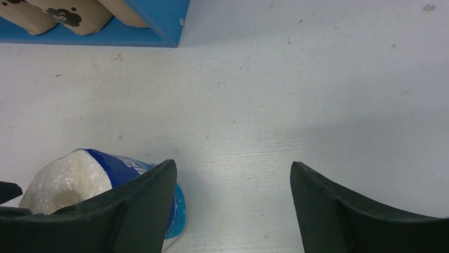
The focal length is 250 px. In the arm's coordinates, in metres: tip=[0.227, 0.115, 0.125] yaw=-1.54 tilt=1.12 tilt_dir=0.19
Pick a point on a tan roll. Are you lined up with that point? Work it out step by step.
Tan roll: at (24, 14)
Where the gripper would land if lowered straight down: (270, 176)
Error right in the image ≈ -0.365 m
Error up in the image ≈ 0.247 m
Image right, in the arm's axes = (cos(yaw), sin(yaw)) = (cos(-1.54), sin(-1.54)) = (0.031, -1.000)
Image up, in the arm's axes = (-sin(yaw), cos(yaw)) = (1.000, 0.031)
Move = error right × image right + error up × image up = -0.365 × (0.031, -1.000) + 0.247 × (1.000, 0.031) = (0.236, 0.373) m
Goal = tip + move = (0.227, 0.115) + (0.236, 0.373) = (0.463, 0.488) m
Distance to move = √(0.236² + 0.373²) = 0.441 m
Lined up (within 0.02 m)? 0.441 ≥ 0.02, so no
